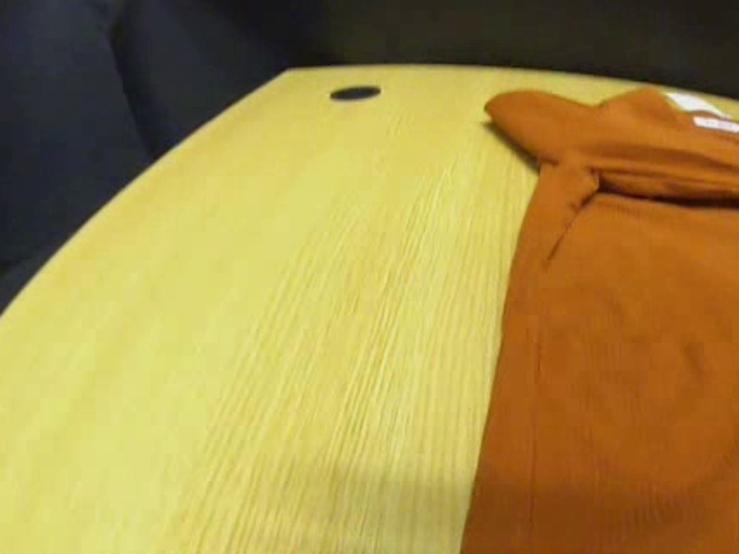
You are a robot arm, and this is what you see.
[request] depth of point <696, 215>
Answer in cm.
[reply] 31.2cm
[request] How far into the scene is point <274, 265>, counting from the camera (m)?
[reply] 0.306m
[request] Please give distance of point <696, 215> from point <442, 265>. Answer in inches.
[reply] 6.9in
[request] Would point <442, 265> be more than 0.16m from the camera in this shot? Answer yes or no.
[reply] yes
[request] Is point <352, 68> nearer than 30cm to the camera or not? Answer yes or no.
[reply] no
